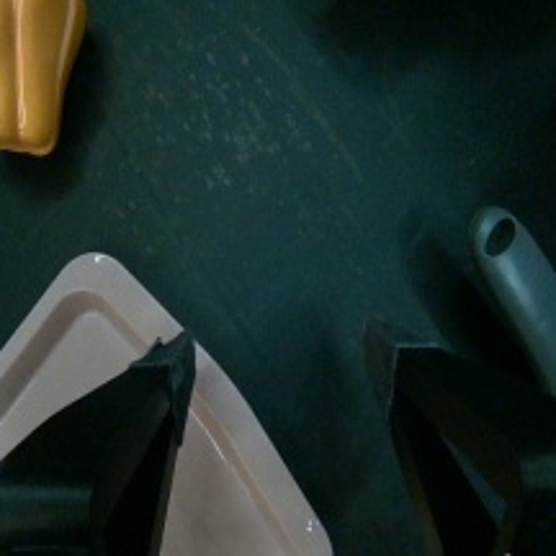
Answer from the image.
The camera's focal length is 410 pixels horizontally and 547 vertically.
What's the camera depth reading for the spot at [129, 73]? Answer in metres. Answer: About 0.179 meters.
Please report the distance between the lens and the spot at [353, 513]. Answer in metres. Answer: About 0.164 meters.
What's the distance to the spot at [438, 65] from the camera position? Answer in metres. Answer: About 0.184 meters.
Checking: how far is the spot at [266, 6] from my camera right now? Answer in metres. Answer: About 0.184 meters.
